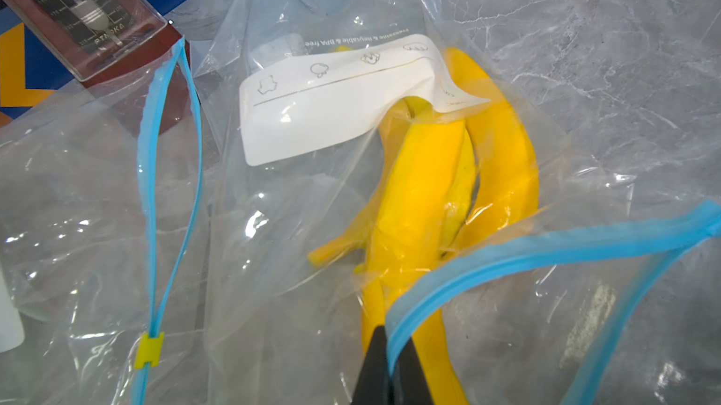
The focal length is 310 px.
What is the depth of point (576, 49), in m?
0.285
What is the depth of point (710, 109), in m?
0.239
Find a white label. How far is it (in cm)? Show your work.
Position in the image: (313, 101)
Endpoints: (344, 51), (366, 131)
Apparent span = √((366 − 344)² + (131 − 51)²) = 83 px
Actual span ≈ 5.7 cm
Depth = focal length × actual span / apparent span = 310 × 5.7 / 83 = 21.3 cm
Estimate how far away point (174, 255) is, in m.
0.232
